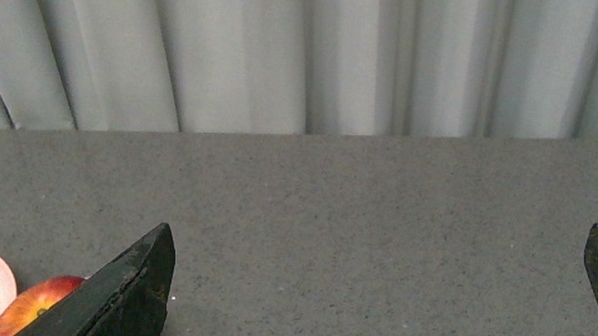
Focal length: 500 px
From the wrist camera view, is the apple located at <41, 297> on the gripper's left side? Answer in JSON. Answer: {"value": true}
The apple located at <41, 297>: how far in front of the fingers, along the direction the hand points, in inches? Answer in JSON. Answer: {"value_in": 6}
